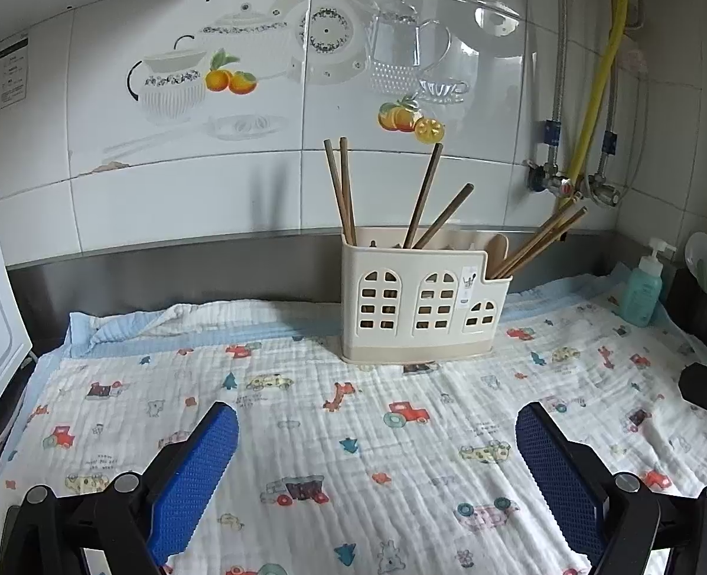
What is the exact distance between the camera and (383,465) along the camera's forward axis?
0.284 metres

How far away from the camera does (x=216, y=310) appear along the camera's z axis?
0.448m

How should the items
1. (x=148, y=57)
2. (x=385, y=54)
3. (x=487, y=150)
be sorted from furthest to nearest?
(x=487, y=150), (x=385, y=54), (x=148, y=57)

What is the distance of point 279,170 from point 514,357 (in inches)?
15.15

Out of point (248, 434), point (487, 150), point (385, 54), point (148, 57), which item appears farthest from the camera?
point (487, 150)

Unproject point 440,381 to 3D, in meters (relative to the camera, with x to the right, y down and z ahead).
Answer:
(0.096, 0.103, 0.384)

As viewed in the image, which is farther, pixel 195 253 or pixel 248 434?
pixel 195 253

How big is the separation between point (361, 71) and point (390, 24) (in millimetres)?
81

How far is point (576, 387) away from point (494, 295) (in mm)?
157

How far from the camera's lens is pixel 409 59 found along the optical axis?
0.417m

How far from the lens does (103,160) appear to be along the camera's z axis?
37.3cm

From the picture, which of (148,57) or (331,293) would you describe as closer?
(148,57)

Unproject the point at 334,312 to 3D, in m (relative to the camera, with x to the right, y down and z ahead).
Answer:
(-0.027, 0.034, 0.498)

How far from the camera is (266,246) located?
1.511 ft

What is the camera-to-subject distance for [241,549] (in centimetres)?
20.3

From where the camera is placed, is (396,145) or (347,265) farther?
(396,145)

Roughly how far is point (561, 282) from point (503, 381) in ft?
1.104

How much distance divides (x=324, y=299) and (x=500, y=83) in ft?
1.378

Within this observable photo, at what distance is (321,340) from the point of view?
1.474ft

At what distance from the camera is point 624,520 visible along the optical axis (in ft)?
0.157

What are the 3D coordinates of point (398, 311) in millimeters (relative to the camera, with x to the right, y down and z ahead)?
(48, 26, 385)

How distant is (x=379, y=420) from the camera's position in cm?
33.3

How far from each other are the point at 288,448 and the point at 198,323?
0.223 metres
